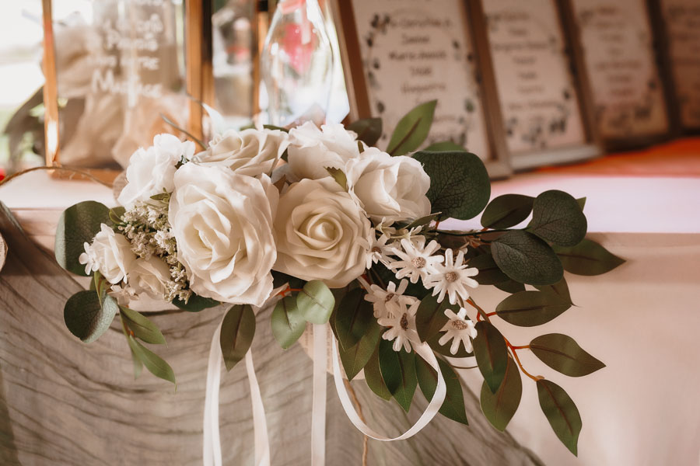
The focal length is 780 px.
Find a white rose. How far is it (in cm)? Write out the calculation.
Location: (224, 233)
Opposite edges: (204, 166), (244, 303)
Apparent span = √((244 − 204)² + (303 − 166)²) = 143 px
Real span ≈ 8.9 cm
Distance from the camera = focal length × real span / apparent span = 780 × 8.9 / 143 = 48.5 cm
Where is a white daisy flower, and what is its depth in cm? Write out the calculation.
Location: (452, 278)
Opposite edges: (432, 293), (474, 267)
Apparent span = √((474 − 432)² + (293 − 267)²) = 49 px
Real span ≈ 3.0 cm
Distance from the camera = focal length × real span / apparent span = 780 × 3.0 / 49 = 47.8 cm
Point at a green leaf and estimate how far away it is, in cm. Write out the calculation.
Location: (531, 308)
Opposite edges: (496, 311), (570, 304)
Apparent span = √((570 − 496)² + (311 − 304)²) = 74 px
Real span ≈ 5.2 cm
Distance from the camera = focal length × real span / apparent span = 780 × 5.2 / 74 = 54.8 cm
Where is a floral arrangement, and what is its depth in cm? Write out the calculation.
Location: (339, 257)
Opposite edges: (63, 214), (615, 265)
Apparent span = √((615 − 63)² + (265 − 214)²) = 554 px
Real span ≈ 37.2 cm
Distance from the camera = focal length × real span / apparent span = 780 × 37.2 / 554 = 52.4 cm
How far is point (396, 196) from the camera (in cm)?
50.0
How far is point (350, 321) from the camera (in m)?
0.530
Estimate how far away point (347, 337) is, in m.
0.527
